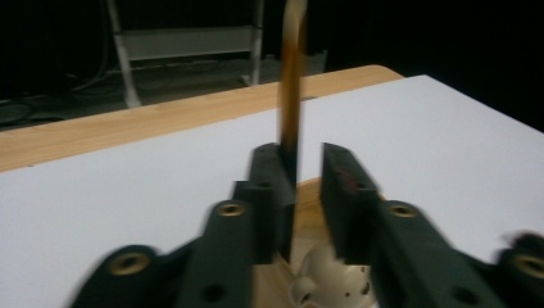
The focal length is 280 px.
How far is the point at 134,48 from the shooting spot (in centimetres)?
140.8

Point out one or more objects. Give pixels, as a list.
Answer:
- thin brown stick [291, 77]

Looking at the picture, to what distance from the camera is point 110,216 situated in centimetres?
21.8

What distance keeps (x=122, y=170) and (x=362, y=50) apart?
4.086 feet

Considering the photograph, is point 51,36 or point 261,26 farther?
point 261,26

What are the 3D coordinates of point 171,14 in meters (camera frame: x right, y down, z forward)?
(-0.515, -0.711, 1.407)

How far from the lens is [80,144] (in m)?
0.30

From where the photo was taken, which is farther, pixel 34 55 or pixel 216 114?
pixel 34 55

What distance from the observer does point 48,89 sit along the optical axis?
129.9 cm

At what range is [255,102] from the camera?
40.9 centimetres

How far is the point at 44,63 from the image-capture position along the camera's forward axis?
1220mm

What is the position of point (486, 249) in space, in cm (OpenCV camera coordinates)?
(18.2, 8.1, 23.4)

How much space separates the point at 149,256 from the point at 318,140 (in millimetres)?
279

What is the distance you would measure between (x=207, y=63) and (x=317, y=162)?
1996mm

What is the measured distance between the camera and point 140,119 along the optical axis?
1.141 ft

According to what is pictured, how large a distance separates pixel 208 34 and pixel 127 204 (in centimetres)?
152.6

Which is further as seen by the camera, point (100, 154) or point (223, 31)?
point (223, 31)

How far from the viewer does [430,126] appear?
0.38 meters
